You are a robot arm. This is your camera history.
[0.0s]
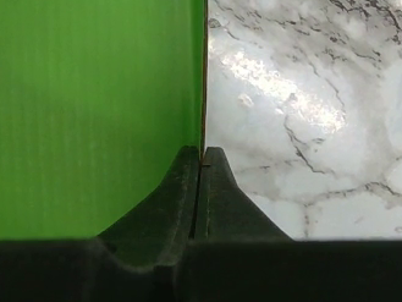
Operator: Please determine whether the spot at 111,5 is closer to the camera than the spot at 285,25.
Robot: yes
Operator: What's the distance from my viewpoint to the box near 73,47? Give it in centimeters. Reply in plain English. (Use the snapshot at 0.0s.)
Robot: That's 15.3 cm.
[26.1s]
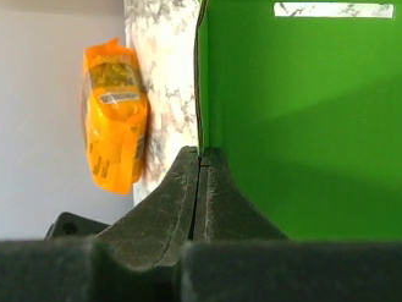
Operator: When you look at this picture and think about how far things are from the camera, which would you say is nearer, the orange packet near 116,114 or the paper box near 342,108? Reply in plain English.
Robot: The paper box sits closer.
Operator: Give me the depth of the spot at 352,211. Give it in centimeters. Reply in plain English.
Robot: The depth is 16.2 cm.
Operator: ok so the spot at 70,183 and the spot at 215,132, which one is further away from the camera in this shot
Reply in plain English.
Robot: I'd go with the spot at 70,183.
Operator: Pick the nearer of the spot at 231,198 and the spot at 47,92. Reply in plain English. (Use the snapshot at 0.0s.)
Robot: The closer one is the spot at 231,198.
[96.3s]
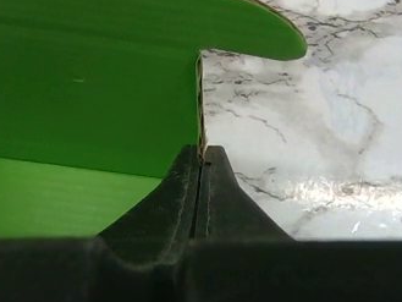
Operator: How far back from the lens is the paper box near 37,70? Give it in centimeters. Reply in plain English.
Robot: The depth is 13.9 cm.
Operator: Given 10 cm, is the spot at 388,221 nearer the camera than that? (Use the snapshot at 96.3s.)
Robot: no
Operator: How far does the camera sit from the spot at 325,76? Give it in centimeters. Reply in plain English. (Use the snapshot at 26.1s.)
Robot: Looks like 14.3 cm.
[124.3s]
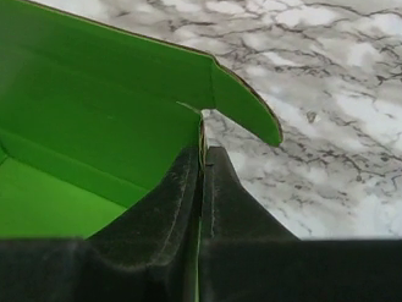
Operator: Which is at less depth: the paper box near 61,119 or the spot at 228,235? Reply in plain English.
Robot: Looks like the spot at 228,235.
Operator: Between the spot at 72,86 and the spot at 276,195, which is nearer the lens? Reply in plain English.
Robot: Looks like the spot at 72,86.
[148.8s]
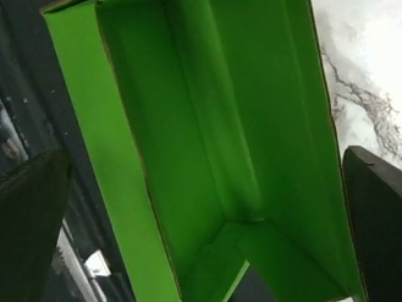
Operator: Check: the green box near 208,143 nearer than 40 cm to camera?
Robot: yes
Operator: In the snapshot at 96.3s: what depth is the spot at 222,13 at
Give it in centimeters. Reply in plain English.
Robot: About 10.4 cm from the camera.
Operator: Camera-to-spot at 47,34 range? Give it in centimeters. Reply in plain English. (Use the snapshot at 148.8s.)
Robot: Around 23.7 cm.
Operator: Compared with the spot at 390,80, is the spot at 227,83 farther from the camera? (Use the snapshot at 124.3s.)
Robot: no
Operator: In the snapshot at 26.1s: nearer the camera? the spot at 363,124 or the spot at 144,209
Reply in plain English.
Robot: The spot at 144,209 is the nearer one.
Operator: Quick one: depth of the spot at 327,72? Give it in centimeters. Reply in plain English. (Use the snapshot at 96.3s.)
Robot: It's 21.7 cm away.
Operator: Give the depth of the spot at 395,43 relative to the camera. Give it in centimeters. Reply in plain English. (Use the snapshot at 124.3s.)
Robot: I'd estimate 25.3 cm.
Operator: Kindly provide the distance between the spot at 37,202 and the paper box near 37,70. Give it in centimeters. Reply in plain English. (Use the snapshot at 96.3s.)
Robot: They're about 8.5 cm apart.
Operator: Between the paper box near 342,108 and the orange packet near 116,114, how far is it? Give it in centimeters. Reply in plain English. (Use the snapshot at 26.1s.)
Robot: About 46.1 cm, straight-line.
